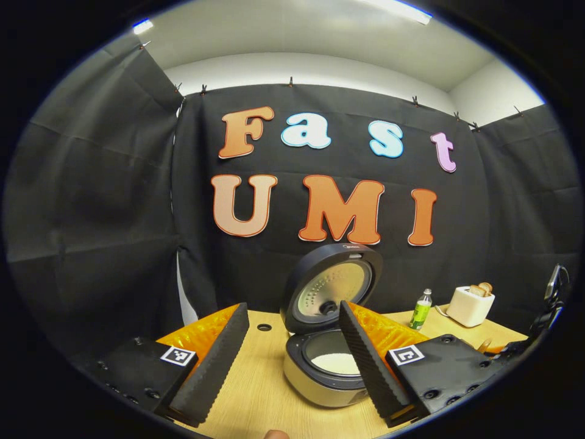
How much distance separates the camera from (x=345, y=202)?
808mm

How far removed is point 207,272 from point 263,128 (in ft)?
2.899

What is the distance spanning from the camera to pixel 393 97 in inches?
32.21

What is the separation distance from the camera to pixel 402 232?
79.6 cm

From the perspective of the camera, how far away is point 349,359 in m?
0.373

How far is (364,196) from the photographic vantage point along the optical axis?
2.639 ft

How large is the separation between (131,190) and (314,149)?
2.672 feet

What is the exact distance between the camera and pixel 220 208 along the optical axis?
2.842 ft

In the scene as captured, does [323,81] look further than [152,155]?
Yes

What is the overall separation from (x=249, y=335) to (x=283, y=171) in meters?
0.772

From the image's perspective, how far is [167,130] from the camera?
77.2 centimetres

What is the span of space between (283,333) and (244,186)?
2.364 feet

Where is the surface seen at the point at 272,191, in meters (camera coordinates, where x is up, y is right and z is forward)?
(0.137, -0.086, 0.833)

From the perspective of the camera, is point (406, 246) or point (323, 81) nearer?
point (406, 246)

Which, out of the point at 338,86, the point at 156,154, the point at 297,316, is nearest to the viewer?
the point at 297,316

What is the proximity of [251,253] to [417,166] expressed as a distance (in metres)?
0.945

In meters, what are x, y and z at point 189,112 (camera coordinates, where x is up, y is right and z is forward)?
(0.701, -0.587, 0.843)

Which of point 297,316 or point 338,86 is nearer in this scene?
point 297,316

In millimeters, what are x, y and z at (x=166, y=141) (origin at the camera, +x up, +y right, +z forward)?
(461, -648, 781)

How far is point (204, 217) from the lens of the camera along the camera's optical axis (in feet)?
2.978

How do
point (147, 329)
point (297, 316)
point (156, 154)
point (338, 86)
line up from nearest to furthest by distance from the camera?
point (297, 316) → point (147, 329) → point (156, 154) → point (338, 86)

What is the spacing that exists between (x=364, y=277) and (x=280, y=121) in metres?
0.851

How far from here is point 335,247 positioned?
1.108 feet
